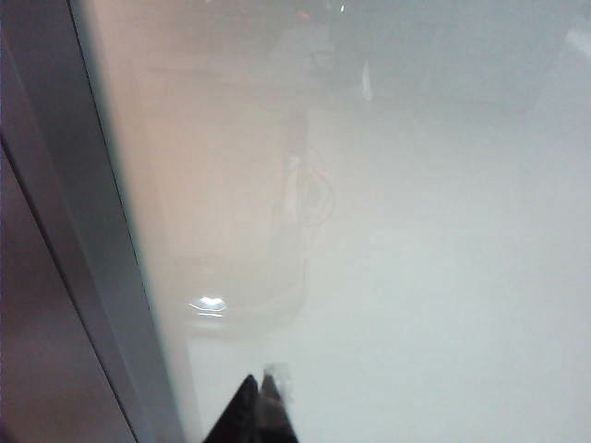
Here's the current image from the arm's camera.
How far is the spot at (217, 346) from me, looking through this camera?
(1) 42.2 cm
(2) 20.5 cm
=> (1)
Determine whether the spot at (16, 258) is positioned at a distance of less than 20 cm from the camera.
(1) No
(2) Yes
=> (1)
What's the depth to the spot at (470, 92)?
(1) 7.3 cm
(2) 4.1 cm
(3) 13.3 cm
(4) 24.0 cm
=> (4)
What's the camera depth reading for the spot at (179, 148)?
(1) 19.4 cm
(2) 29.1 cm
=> (2)
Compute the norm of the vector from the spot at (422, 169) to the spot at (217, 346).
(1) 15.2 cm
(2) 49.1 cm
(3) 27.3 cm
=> (3)
